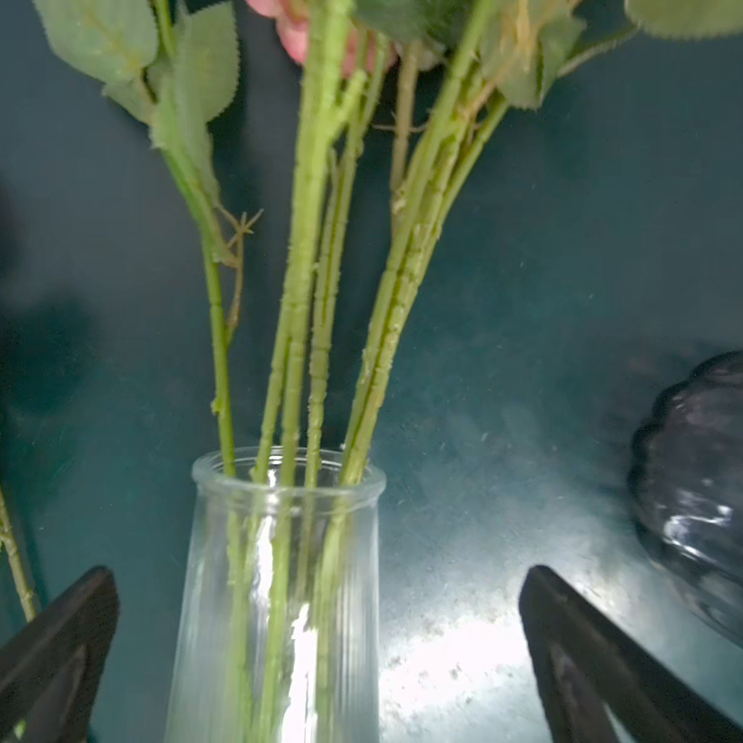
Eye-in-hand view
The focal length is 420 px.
**What's the sideways correction so the jaws line up with the stem at 20,574?**
Left 13.5 cm.

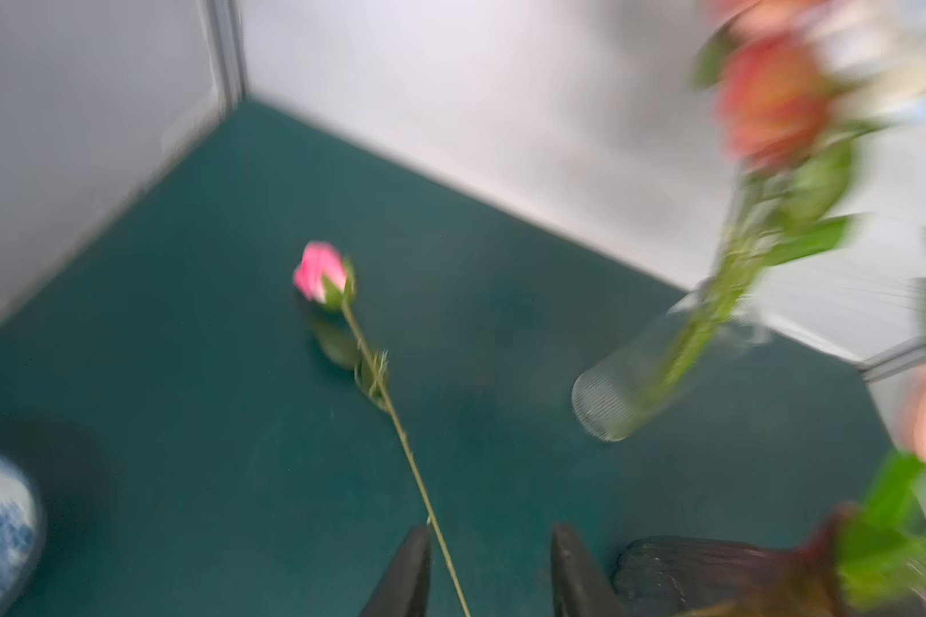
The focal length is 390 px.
**What's the sideways correction so the jaws line up with the pink bud at 320,263?**
Left 16.8 cm.

